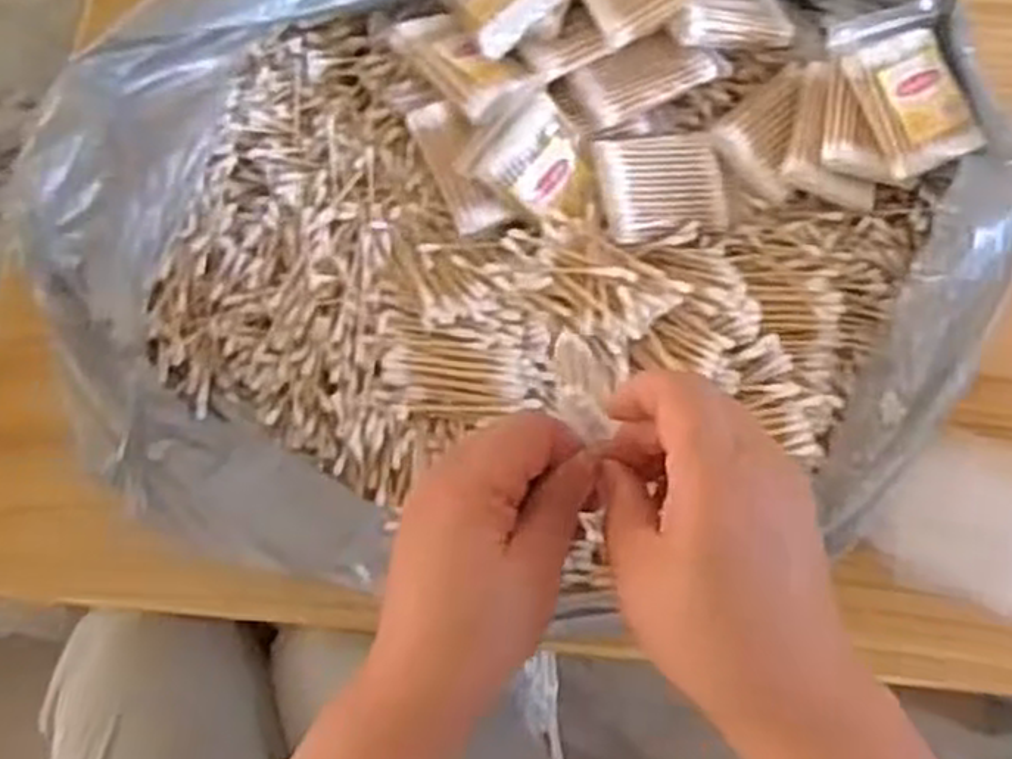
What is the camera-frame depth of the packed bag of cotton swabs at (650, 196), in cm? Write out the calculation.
Opposite edges: (596, 189), (726, 189)
Physical span parallel to the image plane ≈ 7.1 cm
Span in the image = 726 − 596 = 130 px
Focal length ≈ 1100 px
Distance from the camera = focal length × physical span / span in the image = 1100 × 7.1 / 130 = 60.1 cm
